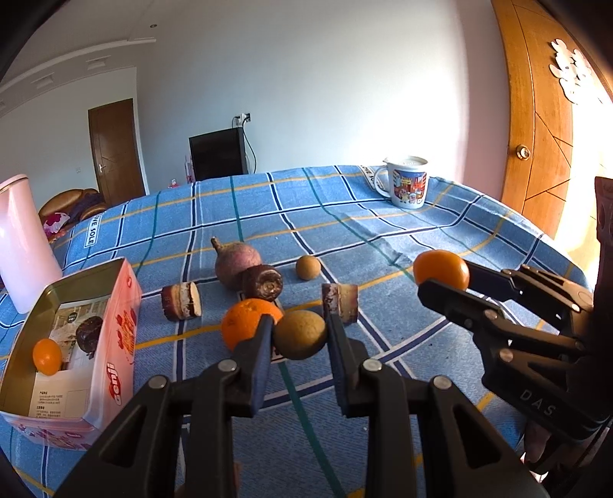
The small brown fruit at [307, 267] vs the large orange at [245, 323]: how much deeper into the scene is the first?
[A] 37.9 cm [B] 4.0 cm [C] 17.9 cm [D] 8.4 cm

[D] 8.4 cm

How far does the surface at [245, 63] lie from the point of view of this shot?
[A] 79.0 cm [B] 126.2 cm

[B] 126.2 cm

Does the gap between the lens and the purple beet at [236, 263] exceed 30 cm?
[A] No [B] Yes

[A] No

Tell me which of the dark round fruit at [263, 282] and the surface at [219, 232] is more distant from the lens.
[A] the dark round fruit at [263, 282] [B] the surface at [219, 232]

[B] the surface at [219, 232]

